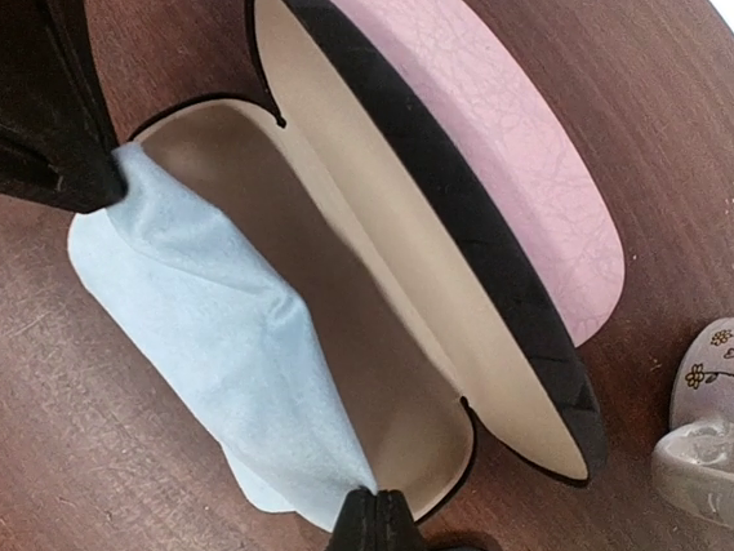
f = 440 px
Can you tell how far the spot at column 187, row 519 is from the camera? Approx. 137 millimetres.
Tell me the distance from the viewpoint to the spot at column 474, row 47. Approx. 129 millimetres.
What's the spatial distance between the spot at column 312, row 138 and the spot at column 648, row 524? Approx. 232 millimetres.
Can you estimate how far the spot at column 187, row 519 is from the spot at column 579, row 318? Approx. 157 millimetres.
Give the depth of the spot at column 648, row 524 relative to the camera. Approx. 163 millimetres.
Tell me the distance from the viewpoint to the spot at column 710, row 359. Approx. 150 millimetres.
